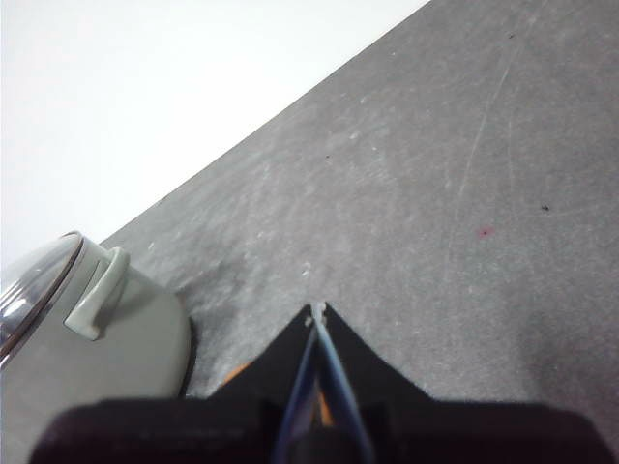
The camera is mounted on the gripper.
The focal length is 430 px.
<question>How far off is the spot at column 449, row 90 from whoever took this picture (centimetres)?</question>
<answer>43.4</answer>
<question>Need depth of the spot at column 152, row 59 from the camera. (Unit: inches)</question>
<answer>28.9</answer>
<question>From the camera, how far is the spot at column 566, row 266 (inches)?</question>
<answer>9.0</answer>
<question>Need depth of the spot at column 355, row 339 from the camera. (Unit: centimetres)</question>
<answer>10.4</answer>
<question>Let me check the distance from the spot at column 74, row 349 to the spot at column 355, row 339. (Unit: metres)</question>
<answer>0.267</answer>
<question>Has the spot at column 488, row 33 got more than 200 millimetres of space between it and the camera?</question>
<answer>Yes.</answer>
